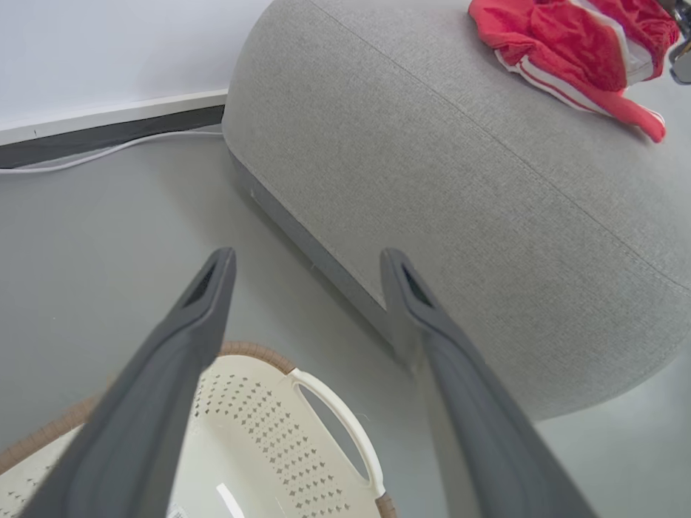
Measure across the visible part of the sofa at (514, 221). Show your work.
Actual size ≈ 48.6 cm
Edges: (250, 32), (685, 343)
Size in the image = √((685 − 250)² + (343 − 32)²) = 535 px
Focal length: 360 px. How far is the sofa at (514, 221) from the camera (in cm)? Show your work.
Depth = focal length × actual size ÷ size in the image = 360 × 48.6 ÷ 535 = 32.7 cm
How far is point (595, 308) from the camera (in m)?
0.270
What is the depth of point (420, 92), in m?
0.313
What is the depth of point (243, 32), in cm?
55.3
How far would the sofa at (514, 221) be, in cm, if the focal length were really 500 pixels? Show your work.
Depth = focal length × actual size ÷ size in the image = 500 × 48.6 ÷ 535 = 45.4 cm
